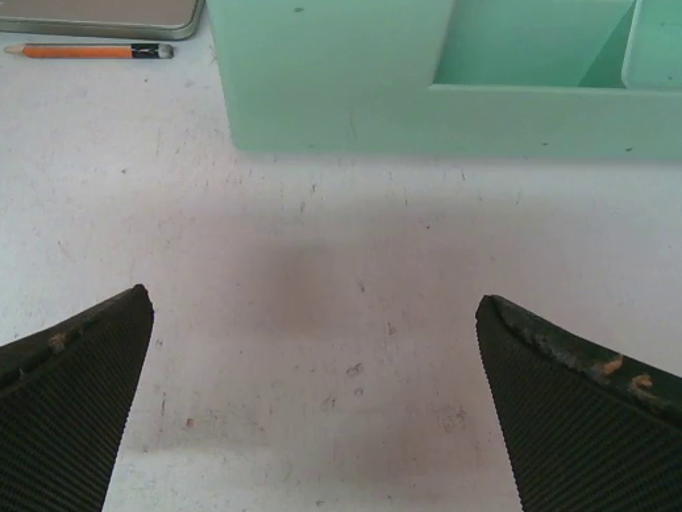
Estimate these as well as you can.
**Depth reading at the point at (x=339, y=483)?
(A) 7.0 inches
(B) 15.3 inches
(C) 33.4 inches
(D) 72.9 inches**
A

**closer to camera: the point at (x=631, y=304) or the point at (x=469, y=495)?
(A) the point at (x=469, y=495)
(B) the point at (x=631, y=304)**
A

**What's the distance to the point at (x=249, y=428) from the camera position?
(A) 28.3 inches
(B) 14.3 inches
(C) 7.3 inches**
C

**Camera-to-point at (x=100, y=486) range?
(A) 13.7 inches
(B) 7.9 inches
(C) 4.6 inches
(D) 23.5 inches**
C

